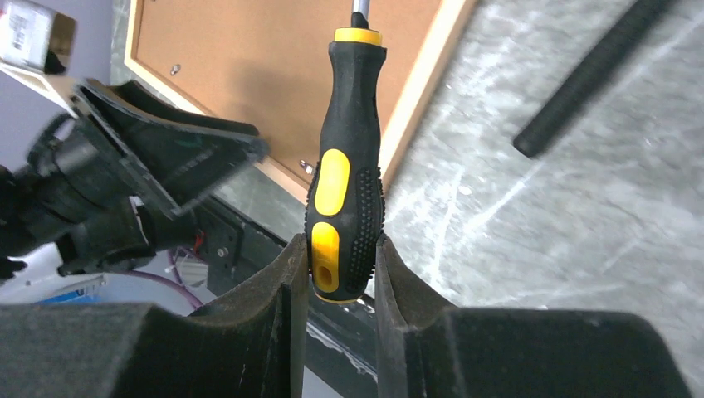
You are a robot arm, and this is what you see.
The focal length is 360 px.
With the spot at (x=475, y=100) as zero, what's the depth of the spot at (x=292, y=186)? Roughly is fine. Reply in plain English. Answer: The front-to-back separation from the spot at (x=475, y=100) back to the spot at (x=292, y=186) is 9 cm.
Between the spot at (x=50, y=40) and the spot at (x=475, y=100), what's the distance? Roughly is fine. Reply in plain English. Answer: The spot at (x=50, y=40) and the spot at (x=475, y=100) sit about 29 cm from each other.
How much more depth does the spot at (x=258, y=177) have than the spot at (x=274, y=351)? Roughly is fine. Reply in plain English. Answer: Measured from the camera, the spot at (x=258, y=177) sits behind the spot at (x=274, y=351) by 34 cm.
Which is the closer of the two, the spot at (x=50, y=40) or the spot at (x=128, y=204)? Reply in plain English. Answer: For the spot at (x=50, y=40) versus the spot at (x=128, y=204), closer to the camera is the spot at (x=50, y=40).
Measure how far the spot at (x=274, y=351) and the spot at (x=51, y=279) are from each other. Roughly is fine. Reply in plain English. Answer: The spot at (x=274, y=351) and the spot at (x=51, y=279) are 42 cm apart.
